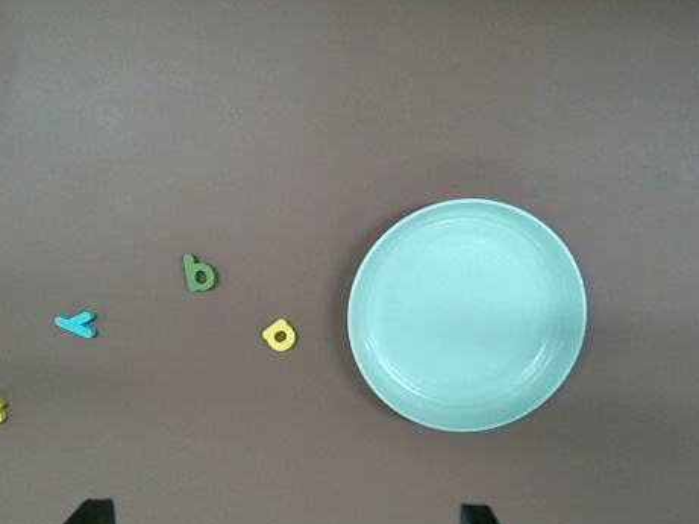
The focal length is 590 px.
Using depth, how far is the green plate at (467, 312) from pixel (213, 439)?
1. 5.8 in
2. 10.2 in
2
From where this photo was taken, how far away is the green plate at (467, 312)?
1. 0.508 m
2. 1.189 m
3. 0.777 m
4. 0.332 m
1
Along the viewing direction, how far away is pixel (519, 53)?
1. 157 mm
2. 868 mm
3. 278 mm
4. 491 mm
4
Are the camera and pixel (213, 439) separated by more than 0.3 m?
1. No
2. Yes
2
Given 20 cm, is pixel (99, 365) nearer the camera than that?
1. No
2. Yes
1
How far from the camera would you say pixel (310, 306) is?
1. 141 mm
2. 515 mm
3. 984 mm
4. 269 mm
2
